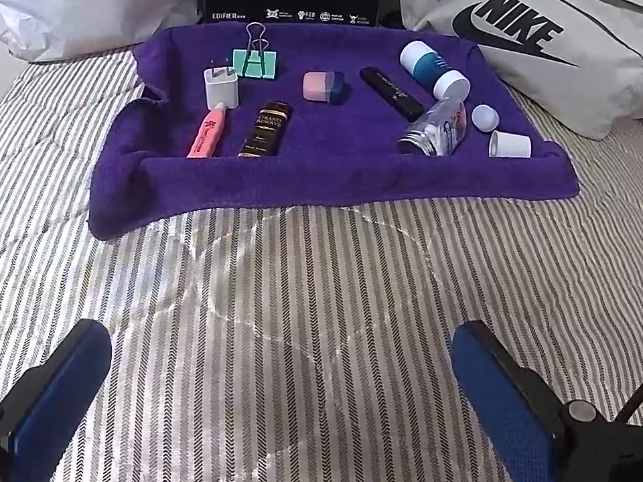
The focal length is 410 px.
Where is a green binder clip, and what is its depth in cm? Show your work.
Position in the image: (256, 62)
Opposite edges: (233, 49), (274, 51)
Span in pixels = √((274 - 233)² + (51 - 49)²) = 41 px
Real span ≈ 3.9 cm
Distance = focal length × real span / span in pixels = 410 × 3.9 / 41 = 39.0 cm
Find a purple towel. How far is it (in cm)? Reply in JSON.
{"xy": [349, 141], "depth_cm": 32.6}
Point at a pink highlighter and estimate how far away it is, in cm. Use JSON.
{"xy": [211, 126], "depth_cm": 31.4}
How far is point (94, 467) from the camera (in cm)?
16.4
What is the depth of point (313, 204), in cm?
28.6
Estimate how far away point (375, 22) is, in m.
0.465
